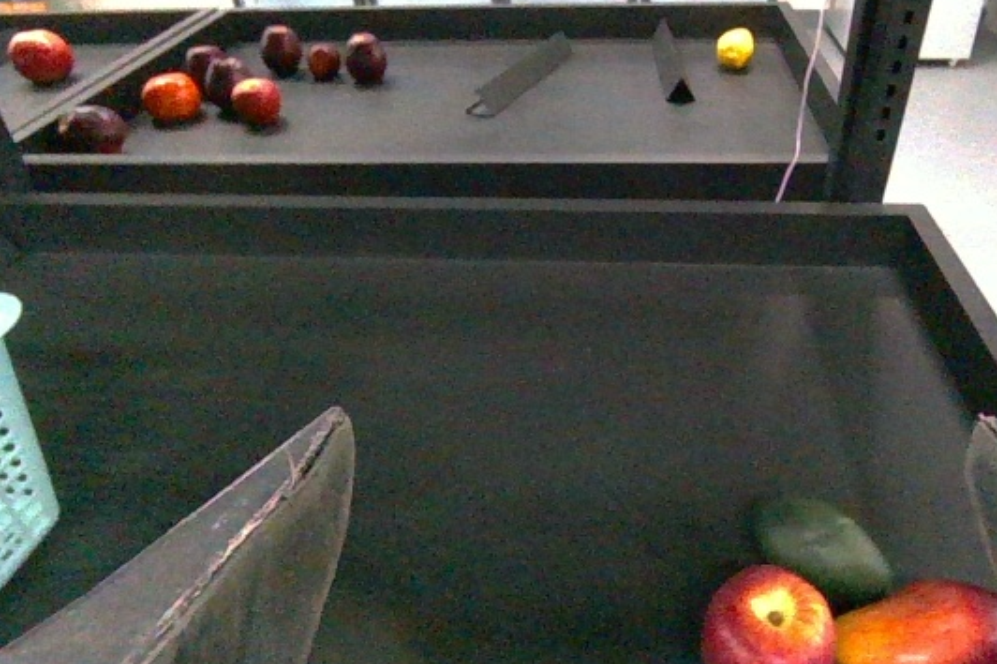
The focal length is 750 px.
Which half of the frame is the better place to drop a tool that must not touch the apple, right or left? Answer in JSON. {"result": "left"}
Would pulling the apple toward the orange-red fruit at (930, 640) mean dragging it to the left in the image? Answer in JSON. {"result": "no"}
Would you agree or disagree with calling it a mistake to say the orange-red fruit at (930, 640) is right of the gripper from the camera's view? Answer in JSON. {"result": "disagree"}
